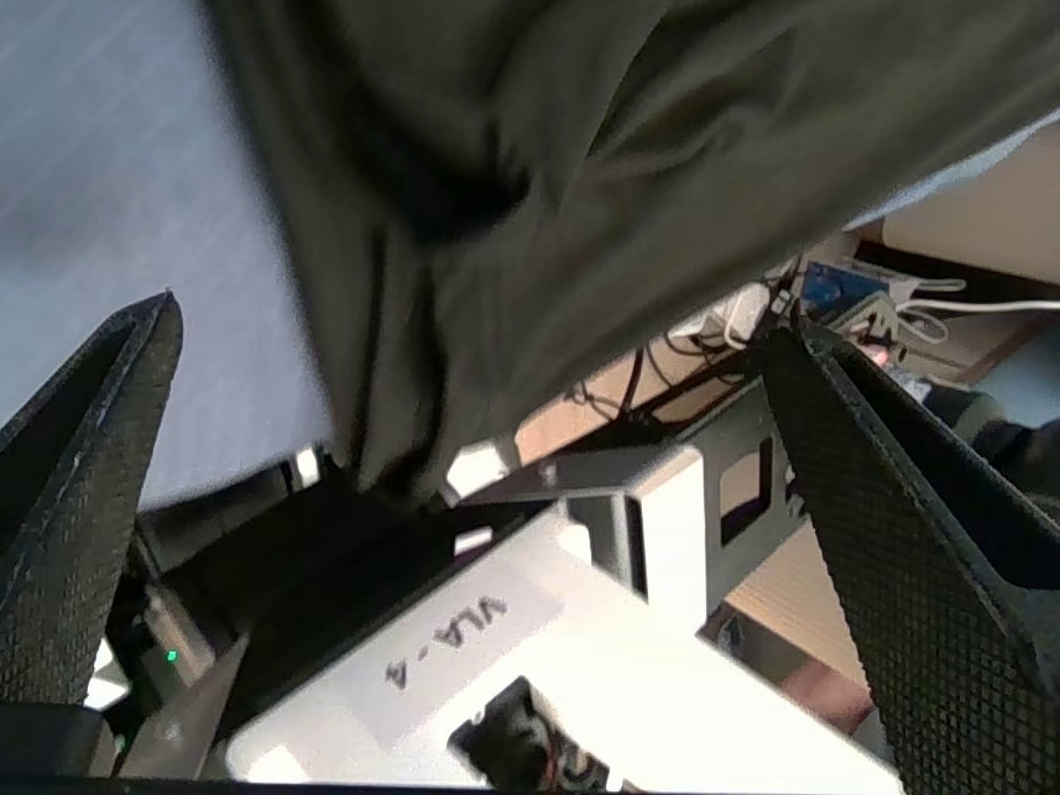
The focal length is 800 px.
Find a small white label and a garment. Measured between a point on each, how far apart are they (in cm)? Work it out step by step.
Small white label: at (463, 629), depth ~ 34.7 cm
Garment: at (589, 98), depth ~ 16.3 cm
Gap across the image ~ 17.0 cm
Depth gap = 34.7 - 16.3 = 18.4 cm
Total distance = sqrt(gap across the image**2 + depth gap**2) = sqrt(17.0**2 + 18.4**2) = 25.1 cm
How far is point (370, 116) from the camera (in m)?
0.152
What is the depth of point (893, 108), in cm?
25.2
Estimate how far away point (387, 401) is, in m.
0.184
